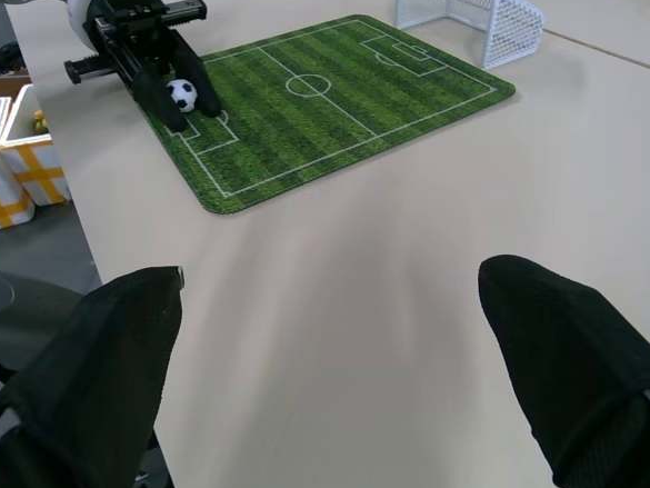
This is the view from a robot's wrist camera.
the spot at (150, 128) camera range: 12.0 inches.
the spot at (401, 298) camera range: 7.6 inches.
the spot at (441, 441) camera range: 5.8 inches.
the spot at (395, 60) camera range: 14.1 inches.
the spot at (552, 358) camera range: 2.9 inches.
the spot at (209, 466) camera range: 5.7 inches.
measured distance the spot at (441, 441) to the spot at (401, 298): 2.5 inches.
depth at the spot at (507, 49): 13.7 inches.
